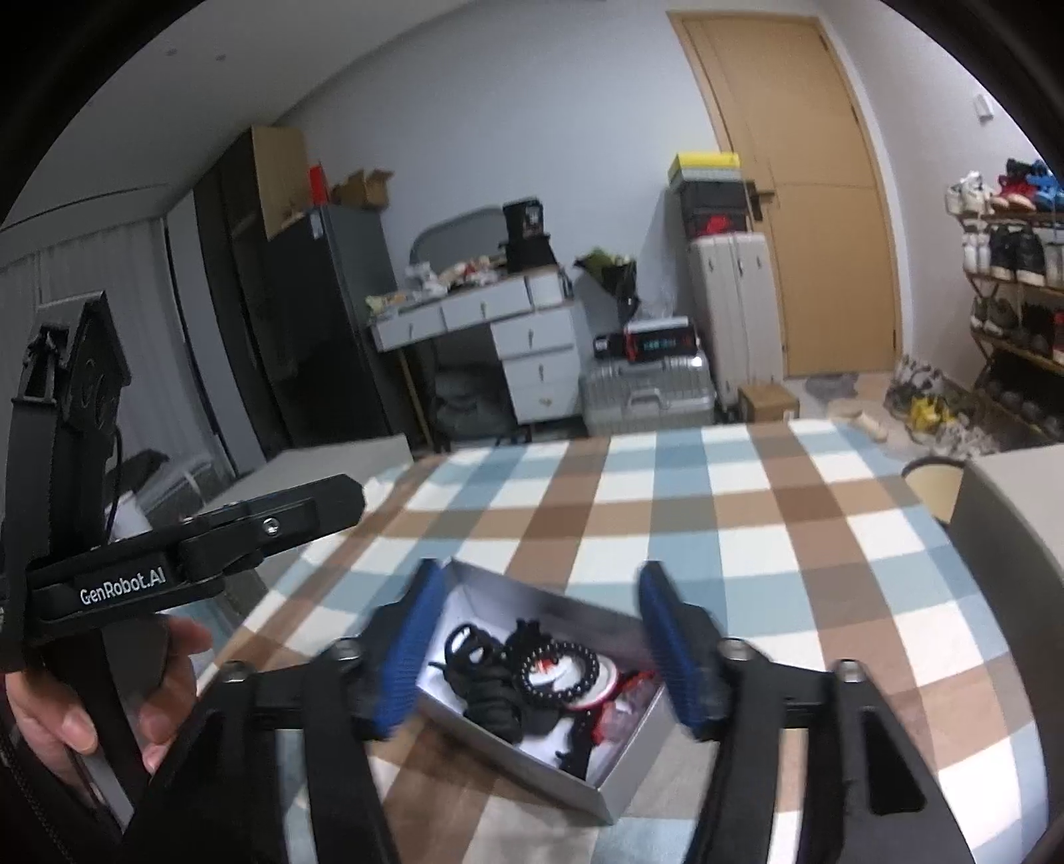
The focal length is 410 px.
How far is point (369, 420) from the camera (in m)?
2.007
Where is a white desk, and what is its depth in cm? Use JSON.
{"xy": [504, 325], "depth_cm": 163.8}
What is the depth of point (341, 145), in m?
1.755
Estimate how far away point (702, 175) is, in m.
1.215
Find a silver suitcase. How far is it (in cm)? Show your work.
Location: (646, 399)
Endpoints: (583, 400), (714, 387)
Apparent size = sqrt((714 - 583)**2 + (400 - 387)**2) = 132 px
Real size ~ 46.8 cm
Depth = focal length * real size / apparent size = 410 * 46.8 / 132 = 145.4 cm
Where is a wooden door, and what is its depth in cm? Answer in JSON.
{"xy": [812, 199], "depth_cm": 138.1}
